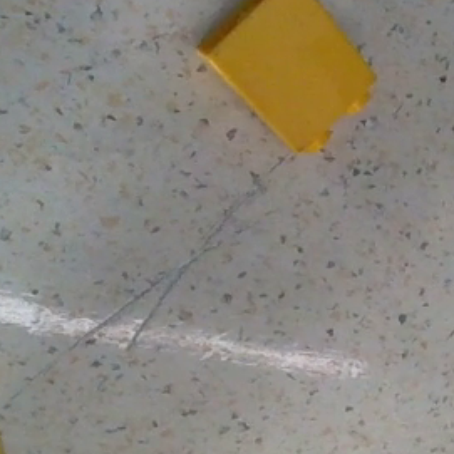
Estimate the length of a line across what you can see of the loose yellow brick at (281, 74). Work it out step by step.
Actual size ≈ 3.1 cm
Opposite edges: (249, 106), (335, 23)
Size in the image = sqrt((335 - 249)^2 + (106 - 23)^2) = 120 px
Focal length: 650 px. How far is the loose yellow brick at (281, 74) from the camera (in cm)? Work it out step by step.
Depth = focal length * actual size / size in the image = 650 * 3.1 / 120 = 16.8 cm
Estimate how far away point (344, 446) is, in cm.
24.9
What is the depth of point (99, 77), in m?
0.172
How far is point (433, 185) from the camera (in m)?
0.219
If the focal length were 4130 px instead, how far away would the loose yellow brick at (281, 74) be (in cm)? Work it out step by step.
Depth = focal length * actual size / size in the image = 4130 * 3.1 / 120 = 106.7 cm
